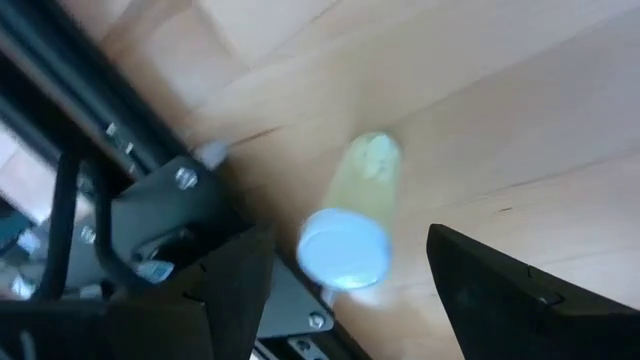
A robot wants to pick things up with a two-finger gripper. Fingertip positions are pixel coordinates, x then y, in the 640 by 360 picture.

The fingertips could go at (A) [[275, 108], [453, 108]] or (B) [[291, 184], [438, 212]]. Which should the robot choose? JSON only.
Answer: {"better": "B", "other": "misses"}

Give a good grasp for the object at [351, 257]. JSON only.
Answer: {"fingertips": [[295, 178], [428, 220]]}

